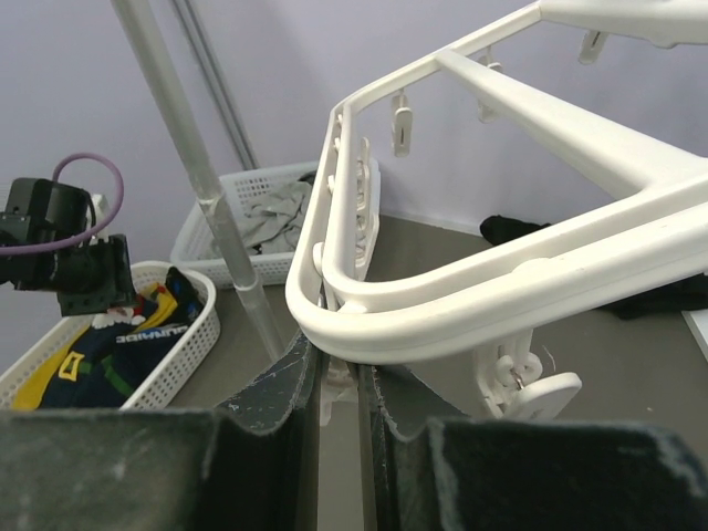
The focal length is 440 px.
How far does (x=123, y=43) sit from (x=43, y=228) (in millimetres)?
448

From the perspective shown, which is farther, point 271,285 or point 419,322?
point 271,285

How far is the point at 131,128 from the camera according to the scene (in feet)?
2.53

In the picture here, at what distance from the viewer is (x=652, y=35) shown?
0.748ft

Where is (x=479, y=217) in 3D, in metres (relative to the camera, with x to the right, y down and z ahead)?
(0.227, -0.093, 0.782)

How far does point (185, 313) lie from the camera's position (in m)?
0.67

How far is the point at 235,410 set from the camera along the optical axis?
0.241ft

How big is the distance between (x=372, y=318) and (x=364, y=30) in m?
0.68

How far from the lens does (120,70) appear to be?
73.0 cm

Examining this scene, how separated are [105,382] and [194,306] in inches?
6.27

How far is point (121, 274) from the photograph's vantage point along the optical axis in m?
0.57

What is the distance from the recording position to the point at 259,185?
870 millimetres

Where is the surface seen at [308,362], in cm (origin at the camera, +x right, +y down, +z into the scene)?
(-1.1, 2.2, 10.2)

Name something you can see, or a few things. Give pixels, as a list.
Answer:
- small white clip (337,388)

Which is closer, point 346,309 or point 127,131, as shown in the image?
point 346,309

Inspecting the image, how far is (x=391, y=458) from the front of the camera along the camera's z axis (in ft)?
0.15

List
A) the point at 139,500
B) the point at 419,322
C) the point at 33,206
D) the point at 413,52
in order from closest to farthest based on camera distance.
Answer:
the point at 139,500
the point at 419,322
the point at 33,206
the point at 413,52

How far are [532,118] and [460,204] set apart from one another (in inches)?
24.95
